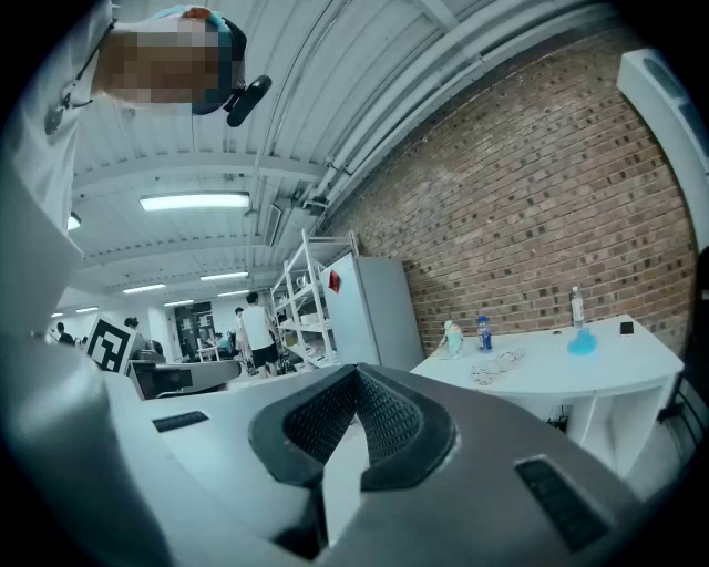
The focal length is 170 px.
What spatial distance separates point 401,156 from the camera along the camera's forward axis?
1330mm

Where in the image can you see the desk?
(554,358)

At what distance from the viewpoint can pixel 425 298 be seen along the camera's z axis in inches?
53.74

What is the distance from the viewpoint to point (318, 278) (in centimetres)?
169.3

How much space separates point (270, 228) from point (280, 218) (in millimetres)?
345

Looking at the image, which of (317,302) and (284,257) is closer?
(317,302)

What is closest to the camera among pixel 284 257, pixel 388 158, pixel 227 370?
pixel 227 370

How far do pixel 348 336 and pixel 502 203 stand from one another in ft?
4.678

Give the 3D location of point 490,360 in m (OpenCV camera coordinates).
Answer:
(0.684, 0.390, 0.670)

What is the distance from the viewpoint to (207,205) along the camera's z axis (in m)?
1.367

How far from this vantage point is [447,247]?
3.809 ft

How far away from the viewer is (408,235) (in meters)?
1.431

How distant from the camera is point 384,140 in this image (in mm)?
1227

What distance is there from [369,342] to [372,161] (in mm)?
1821

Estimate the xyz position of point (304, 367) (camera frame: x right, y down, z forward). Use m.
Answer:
(-0.887, 1.439, 2.646)

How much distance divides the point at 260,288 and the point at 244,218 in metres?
3.021

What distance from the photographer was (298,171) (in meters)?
1.656

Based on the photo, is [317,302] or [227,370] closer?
[227,370]
